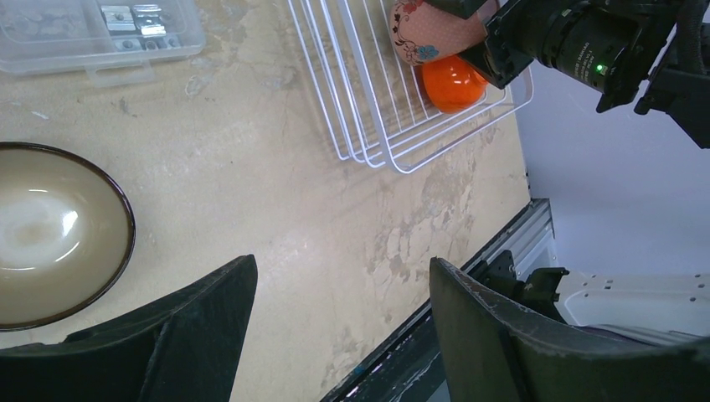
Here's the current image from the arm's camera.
(1) How far across, left or right, is the brown bowl at 67,222 from the jaws, in cm? Answer in a sentence.
Solution: I need to move sideways to line up with the brown bowl at 67,222, and the move is 21.3 centimetres left.
(2) How far does the arm still need to advance before the fingertips are even with the brown bowl at 67,222, in cm? Answer in a sentence.
Solution: Along the gripper's pointing direction, the brown bowl at 67,222 lies ahead of the fingertips by 8.8 centimetres.
(3) How much more forward travel do the fingers need to be level with the rack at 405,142, in cm? Answer in a sentence.
Solution: The approach depth from the fingertips to the rack is about 32.0 centimetres.
